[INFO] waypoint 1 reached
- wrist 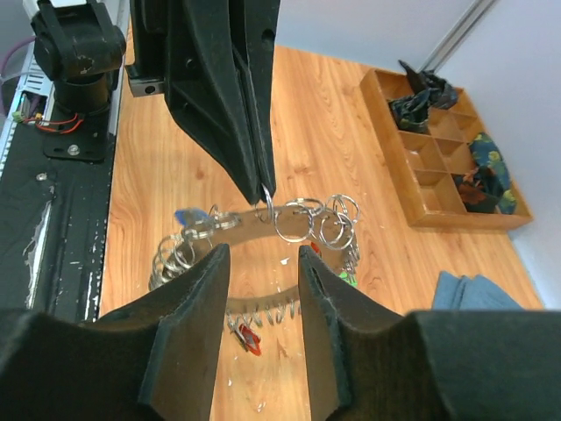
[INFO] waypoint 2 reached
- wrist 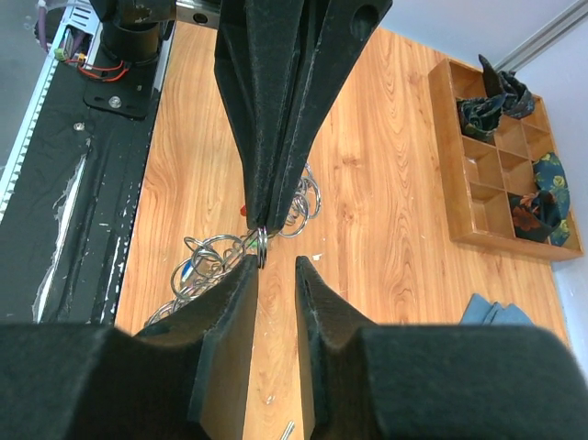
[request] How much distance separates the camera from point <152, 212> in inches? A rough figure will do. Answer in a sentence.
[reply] Point <152, 212> appears at a camera distance of 16 in.
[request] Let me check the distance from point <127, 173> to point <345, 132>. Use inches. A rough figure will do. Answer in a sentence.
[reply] The 3D distance between point <127, 173> and point <345, 132> comes to 13 in.
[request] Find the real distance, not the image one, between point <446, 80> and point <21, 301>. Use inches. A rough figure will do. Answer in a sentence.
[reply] In the real scene, point <446, 80> and point <21, 301> are separated by 28 in, point to point.
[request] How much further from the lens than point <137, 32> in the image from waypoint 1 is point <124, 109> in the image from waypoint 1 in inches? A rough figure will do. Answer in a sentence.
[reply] The additional distance from the camera to point <124, 109> in the image from waypoint 1, beyond point <137, 32> in the image from waypoint 1, is 13 in.
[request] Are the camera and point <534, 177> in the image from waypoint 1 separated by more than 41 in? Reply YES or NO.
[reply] NO.
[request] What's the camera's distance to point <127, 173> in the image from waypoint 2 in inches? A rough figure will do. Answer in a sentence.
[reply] The distance from the camera to point <127, 173> in the image from waypoint 2 comes out to 16 in.
